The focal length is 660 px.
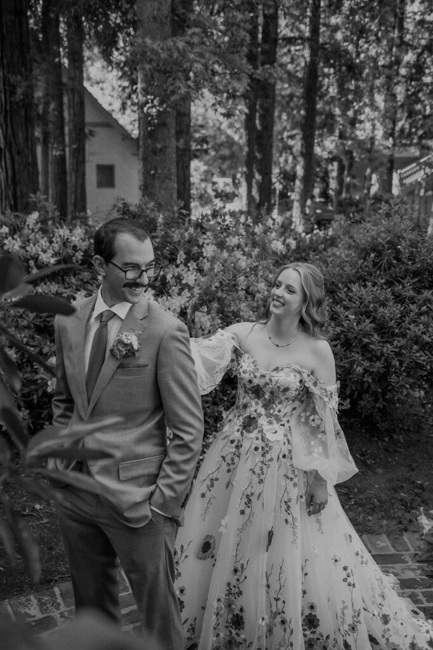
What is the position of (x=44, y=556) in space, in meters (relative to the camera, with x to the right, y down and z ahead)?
(-1.12, 1.49, 4.27)

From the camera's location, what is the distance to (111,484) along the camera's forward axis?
94.9 inches

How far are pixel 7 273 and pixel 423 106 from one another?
65.3 ft

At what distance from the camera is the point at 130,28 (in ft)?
35.1

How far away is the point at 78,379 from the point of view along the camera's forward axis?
254cm

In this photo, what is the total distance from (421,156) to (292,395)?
64.1 feet

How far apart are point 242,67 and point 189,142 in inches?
152

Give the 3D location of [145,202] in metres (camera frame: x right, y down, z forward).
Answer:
(-0.65, -1.12, 6.08)

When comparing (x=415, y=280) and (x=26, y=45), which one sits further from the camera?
(x=26, y=45)

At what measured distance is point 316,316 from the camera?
3428mm

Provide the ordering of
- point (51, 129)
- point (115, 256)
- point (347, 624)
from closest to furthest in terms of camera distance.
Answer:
point (115, 256) < point (347, 624) < point (51, 129)

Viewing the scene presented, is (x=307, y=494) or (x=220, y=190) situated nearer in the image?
(x=307, y=494)

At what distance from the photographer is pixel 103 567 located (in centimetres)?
272

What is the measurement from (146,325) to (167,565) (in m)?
0.95

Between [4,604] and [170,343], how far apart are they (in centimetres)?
219

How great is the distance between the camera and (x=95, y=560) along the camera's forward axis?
2688mm

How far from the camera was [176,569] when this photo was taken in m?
3.46

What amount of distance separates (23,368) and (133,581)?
2.58 m

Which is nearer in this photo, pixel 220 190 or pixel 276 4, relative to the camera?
pixel 276 4

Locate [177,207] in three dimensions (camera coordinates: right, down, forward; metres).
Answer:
(-0.35, -1.05, 5.90)

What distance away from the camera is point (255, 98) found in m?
15.7

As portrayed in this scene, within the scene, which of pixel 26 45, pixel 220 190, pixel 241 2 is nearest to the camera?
pixel 26 45

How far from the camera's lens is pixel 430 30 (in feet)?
55.1
